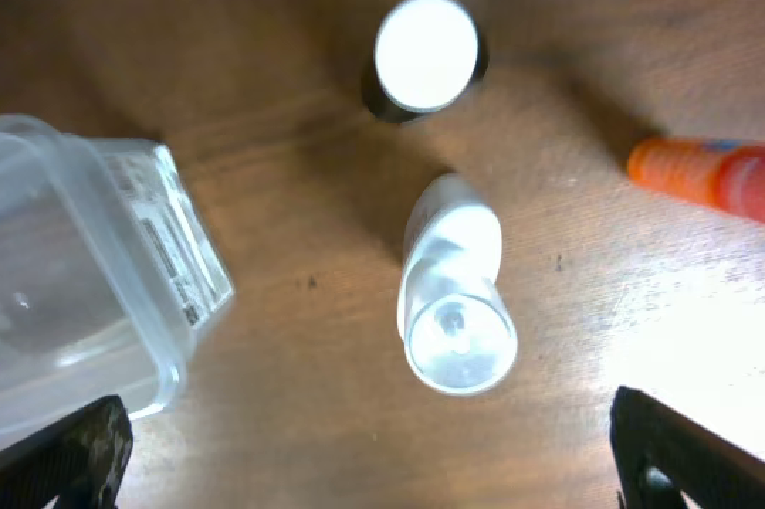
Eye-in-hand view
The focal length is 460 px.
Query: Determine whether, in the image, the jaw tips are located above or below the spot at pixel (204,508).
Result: above
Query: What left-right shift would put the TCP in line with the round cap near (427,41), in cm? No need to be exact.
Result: right 2 centimeters
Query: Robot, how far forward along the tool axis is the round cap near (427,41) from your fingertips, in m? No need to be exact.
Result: 0.07 meters
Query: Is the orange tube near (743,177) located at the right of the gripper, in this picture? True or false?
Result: true
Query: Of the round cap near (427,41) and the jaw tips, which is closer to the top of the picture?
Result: the round cap near (427,41)
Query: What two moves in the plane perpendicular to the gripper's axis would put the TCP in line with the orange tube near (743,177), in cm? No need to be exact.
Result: right 13 centimeters, then up 3 centimeters
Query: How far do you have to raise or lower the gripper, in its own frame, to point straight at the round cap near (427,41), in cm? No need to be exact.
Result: up 7 centimeters
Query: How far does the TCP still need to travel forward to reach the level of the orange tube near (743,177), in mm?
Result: 77 millimeters
